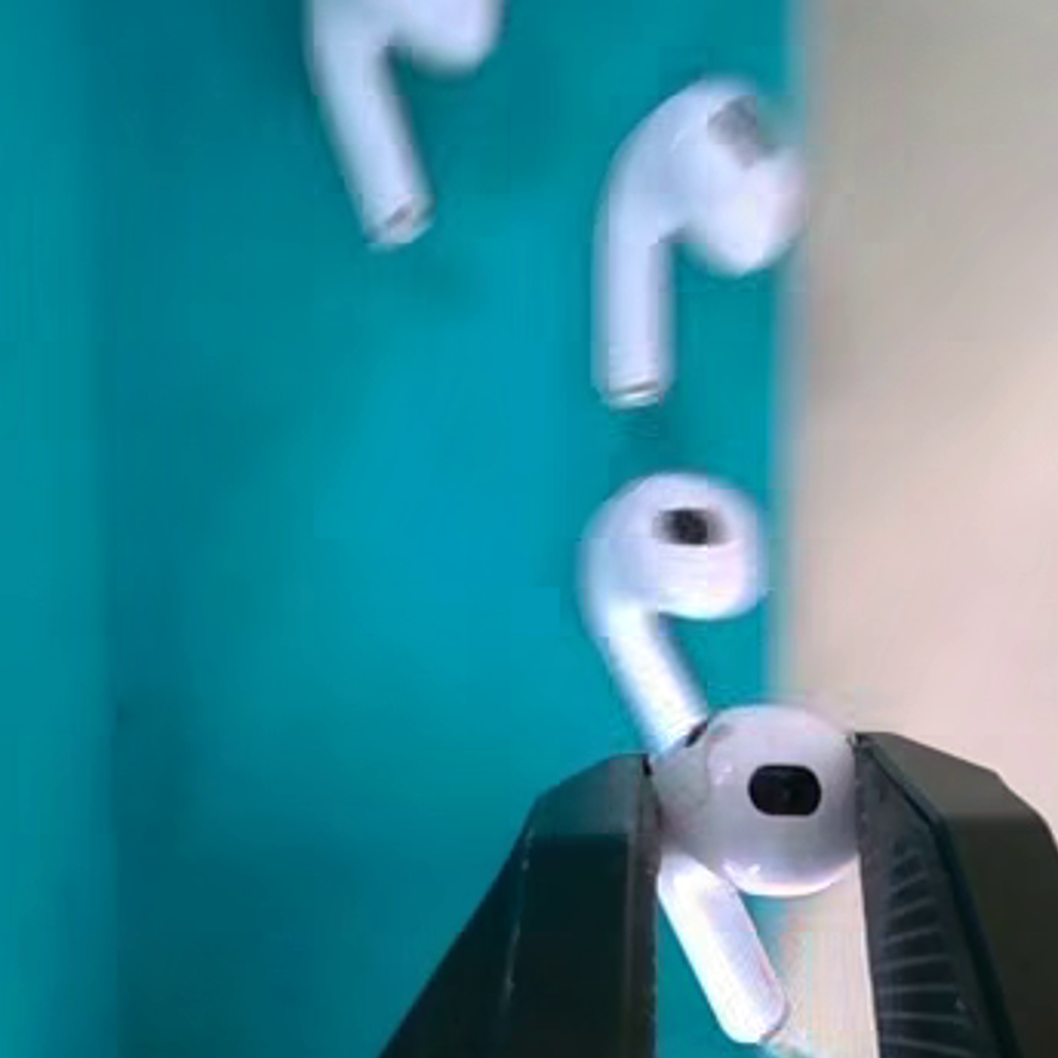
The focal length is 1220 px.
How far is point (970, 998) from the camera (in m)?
0.068
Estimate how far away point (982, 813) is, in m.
0.079
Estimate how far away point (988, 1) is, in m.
0.174
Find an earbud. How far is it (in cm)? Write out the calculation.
Position in the image: (739, 210)
Edge pixels: (596, 325), (769, 121)
Apparent size = √((769 − 596)² + (325 − 121)²) = 267 px
True size ≈ 3.5 cm
Depth = focal length × true size / apparent size = 1220 × 3.5 / 267 = 16.0 cm
